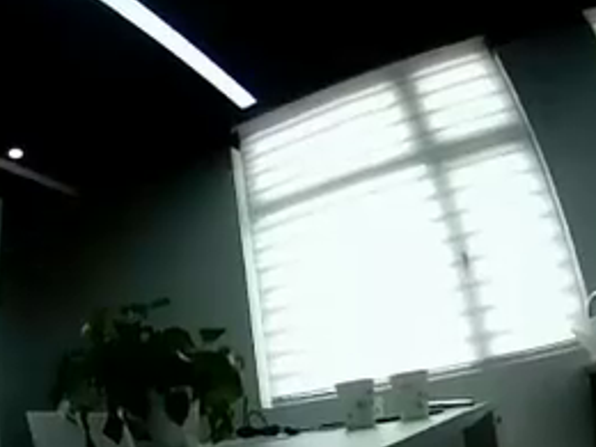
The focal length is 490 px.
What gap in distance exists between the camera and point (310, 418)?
2.27m

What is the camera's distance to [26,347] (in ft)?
11.52

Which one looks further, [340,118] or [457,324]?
[340,118]

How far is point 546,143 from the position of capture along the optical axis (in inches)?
88.25

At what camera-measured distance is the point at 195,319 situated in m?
2.80

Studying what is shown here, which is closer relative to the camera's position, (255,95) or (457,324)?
(457,324)

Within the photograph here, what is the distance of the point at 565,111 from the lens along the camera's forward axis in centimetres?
224.8

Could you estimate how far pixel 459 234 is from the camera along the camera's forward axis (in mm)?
2307

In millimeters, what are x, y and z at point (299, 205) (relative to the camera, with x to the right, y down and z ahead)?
(8, -106, 2792)

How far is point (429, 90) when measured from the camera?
8.742 ft

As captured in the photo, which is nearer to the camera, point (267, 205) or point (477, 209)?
point (477, 209)

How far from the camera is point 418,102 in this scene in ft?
8.76

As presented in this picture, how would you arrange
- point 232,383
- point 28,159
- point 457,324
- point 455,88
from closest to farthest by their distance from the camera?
point 232,383
point 457,324
point 455,88
point 28,159

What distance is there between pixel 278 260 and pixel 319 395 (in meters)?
0.80

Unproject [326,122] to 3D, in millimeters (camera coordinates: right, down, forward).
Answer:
(179, -616, 2909)

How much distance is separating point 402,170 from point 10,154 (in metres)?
2.52

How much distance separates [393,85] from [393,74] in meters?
0.09

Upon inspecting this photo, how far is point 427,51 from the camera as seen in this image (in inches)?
108.42

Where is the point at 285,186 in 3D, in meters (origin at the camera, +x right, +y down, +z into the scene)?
(-0.072, -0.219, 2.885)

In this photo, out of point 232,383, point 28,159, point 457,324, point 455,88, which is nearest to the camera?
point 232,383

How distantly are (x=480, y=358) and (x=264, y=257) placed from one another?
132.2 cm

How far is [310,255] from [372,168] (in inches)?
23.33

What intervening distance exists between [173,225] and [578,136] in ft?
8.24
